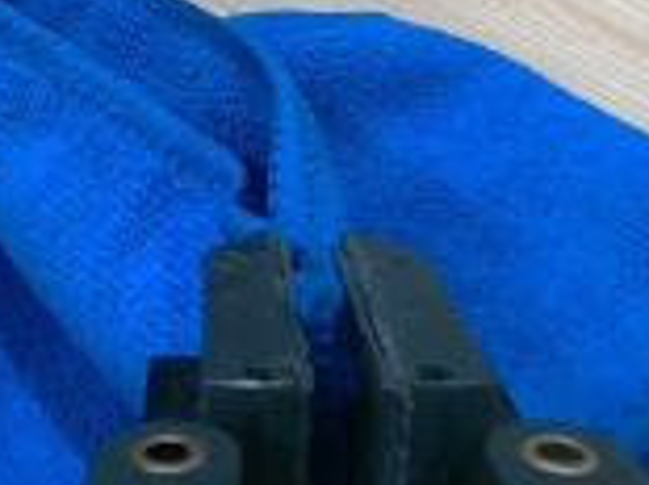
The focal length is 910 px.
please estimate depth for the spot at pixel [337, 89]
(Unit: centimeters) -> 18.7 cm.
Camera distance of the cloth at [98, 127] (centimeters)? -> 11.5 cm.
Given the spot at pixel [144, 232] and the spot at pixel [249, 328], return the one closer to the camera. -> The spot at pixel [249, 328].
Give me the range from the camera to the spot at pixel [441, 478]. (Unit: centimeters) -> 7.6 cm.
